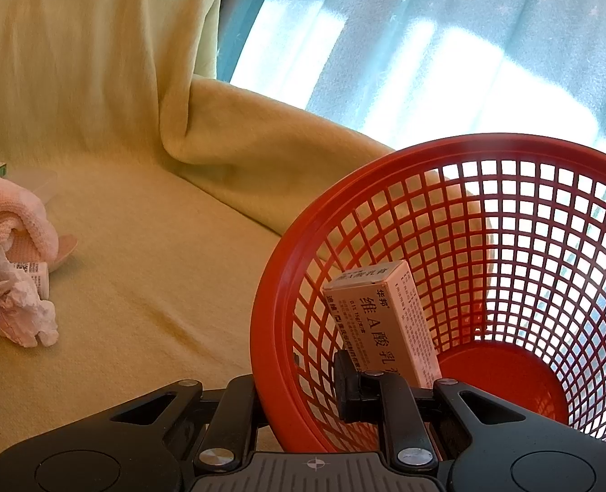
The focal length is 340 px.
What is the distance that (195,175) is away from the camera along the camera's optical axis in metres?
0.511

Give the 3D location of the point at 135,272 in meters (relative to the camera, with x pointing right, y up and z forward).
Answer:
(-0.156, -0.022, 0.288)

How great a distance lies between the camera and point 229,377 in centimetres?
23.0

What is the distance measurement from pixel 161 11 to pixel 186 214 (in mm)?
335

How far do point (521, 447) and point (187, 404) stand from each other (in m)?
0.077

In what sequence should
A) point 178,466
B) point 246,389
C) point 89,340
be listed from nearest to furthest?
point 178,466
point 246,389
point 89,340

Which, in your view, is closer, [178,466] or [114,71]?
[178,466]

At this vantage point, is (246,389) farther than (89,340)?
No

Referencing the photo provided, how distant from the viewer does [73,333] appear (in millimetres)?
196

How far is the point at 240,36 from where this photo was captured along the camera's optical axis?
0.631 meters

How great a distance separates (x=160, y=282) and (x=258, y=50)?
0.561 m

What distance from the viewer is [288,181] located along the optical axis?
47.6 cm

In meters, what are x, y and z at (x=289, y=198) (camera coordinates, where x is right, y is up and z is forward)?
(-0.019, 0.068, 0.480)

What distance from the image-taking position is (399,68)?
543mm

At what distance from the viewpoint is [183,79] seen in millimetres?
452

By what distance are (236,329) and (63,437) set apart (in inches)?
9.21

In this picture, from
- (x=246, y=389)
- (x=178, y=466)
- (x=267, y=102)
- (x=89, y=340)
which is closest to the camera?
(x=178, y=466)

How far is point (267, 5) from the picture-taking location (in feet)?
1.947

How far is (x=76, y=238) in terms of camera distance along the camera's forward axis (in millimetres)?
288

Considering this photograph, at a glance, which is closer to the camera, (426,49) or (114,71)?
(114,71)

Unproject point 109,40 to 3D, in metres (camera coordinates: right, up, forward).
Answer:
(-0.263, 0.286, 0.343)

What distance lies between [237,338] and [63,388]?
14.9cm

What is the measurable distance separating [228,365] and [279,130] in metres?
0.340
